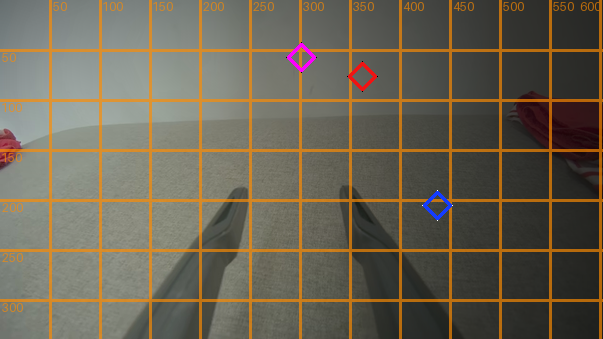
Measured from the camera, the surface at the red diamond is 43.4 cm away.
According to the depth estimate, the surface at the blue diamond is 15.5 cm from the camera.
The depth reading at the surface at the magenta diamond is 43.6 cm.
